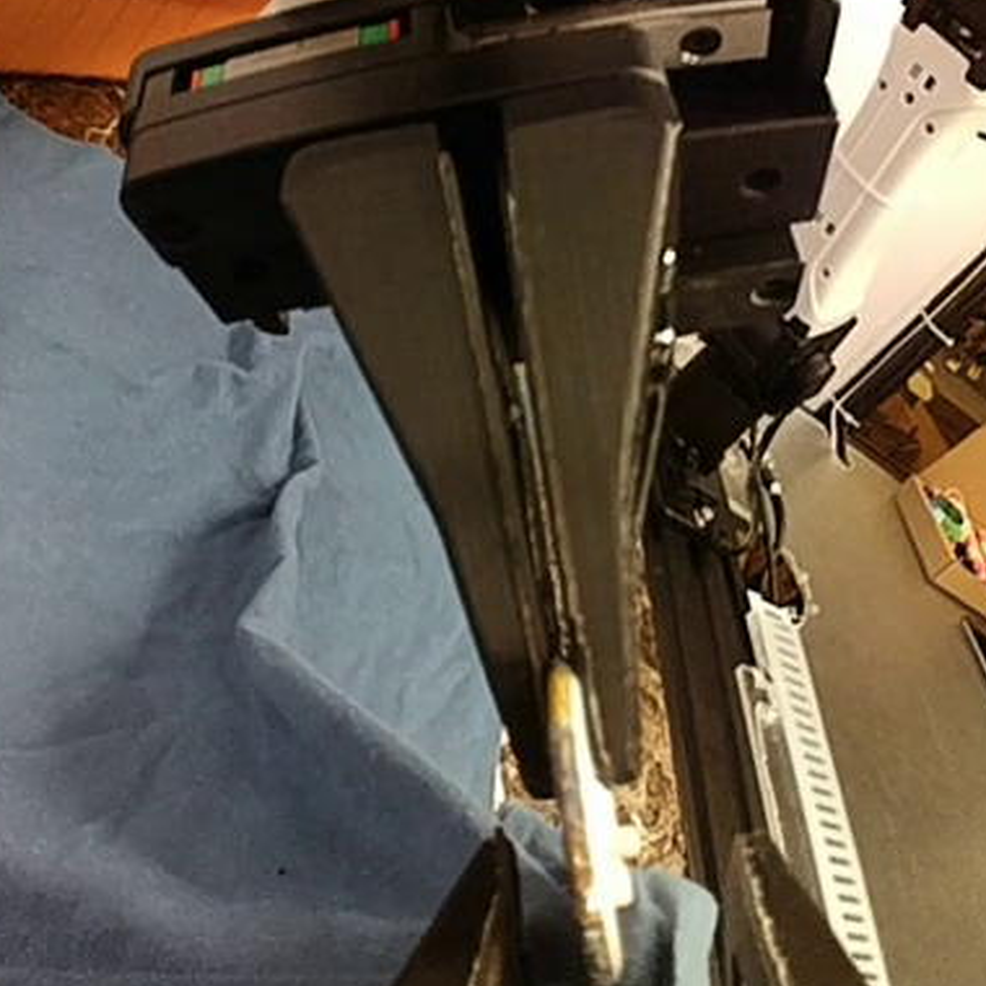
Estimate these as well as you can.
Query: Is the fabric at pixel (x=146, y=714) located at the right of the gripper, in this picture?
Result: no
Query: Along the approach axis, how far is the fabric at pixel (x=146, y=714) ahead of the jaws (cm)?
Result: 11.2cm
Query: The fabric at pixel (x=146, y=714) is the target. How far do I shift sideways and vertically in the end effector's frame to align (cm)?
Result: left by 14.2cm / down by 9.6cm
